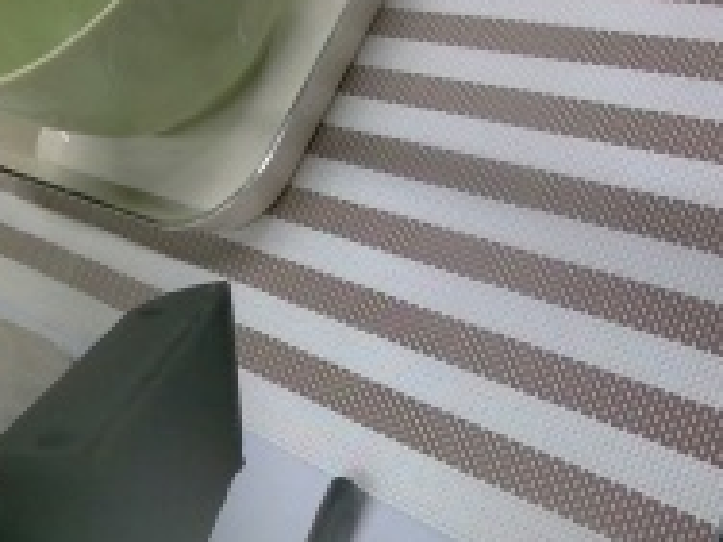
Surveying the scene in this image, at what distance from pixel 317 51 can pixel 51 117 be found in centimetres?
8.4

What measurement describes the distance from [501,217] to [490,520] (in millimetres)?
78

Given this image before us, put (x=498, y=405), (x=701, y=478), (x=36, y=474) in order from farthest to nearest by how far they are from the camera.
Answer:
(x=498, y=405)
(x=701, y=478)
(x=36, y=474)

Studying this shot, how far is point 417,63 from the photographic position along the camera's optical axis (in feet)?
0.843

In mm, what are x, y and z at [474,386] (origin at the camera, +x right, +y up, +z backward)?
(28, -28, -202)

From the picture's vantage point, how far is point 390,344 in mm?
220

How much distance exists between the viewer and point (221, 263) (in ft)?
0.868

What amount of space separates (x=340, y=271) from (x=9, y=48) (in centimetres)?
14.8

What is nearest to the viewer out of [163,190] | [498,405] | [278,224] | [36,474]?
[36,474]

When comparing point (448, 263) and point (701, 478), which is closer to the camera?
point (701, 478)

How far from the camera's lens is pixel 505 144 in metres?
0.227

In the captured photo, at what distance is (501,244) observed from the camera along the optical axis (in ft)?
0.705

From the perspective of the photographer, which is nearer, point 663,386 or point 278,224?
point 663,386

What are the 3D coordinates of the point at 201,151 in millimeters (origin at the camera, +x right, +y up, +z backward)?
(-52, 40, -286)

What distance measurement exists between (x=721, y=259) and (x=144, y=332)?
140 mm

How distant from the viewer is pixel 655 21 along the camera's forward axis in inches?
8.60

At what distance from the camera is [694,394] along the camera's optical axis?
17.4 cm

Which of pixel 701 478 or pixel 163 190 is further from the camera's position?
pixel 163 190

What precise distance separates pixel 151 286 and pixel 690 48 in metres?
0.178

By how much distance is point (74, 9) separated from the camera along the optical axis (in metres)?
0.317

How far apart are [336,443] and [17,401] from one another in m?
0.095

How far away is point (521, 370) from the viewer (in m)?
0.197

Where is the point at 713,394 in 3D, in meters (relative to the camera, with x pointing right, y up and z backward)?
(0.075, -0.026, -0.172)
